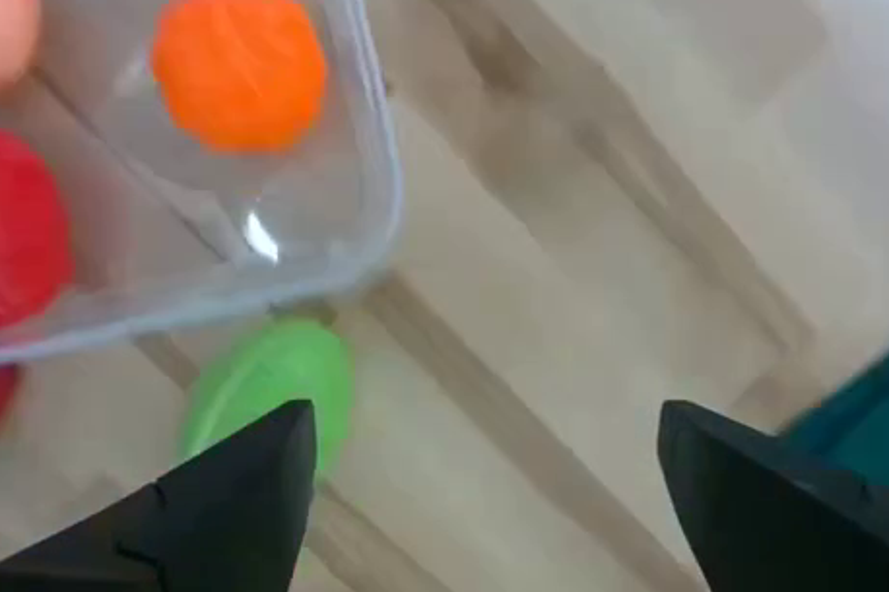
How much distance separates the camera from the small orange pumpkin located at (239,66)?
(A) 105 mm
(B) 310 mm
(C) 180 mm
(D) 534 mm
(C) 180 mm
Measure how far the small orange pumpkin located at (239,66) sits above or below the gripper's centerline in the wrist view.
(A) 60 mm up
(B) 60 mm down
(A) 60 mm up
What is the lateral distance, with direction, from the gripper tips to the small orange pumpkin located at (239,66)?
(A) 69 mm to the right
(B) 69 mm to the left
(B) 69 mm to the left
